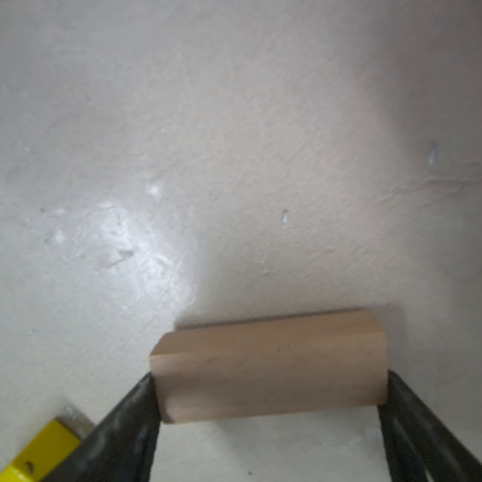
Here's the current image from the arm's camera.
The Euclidean distance from the gripper fingertips to the plain tan plank at x=307, y=364 is 2 cm.
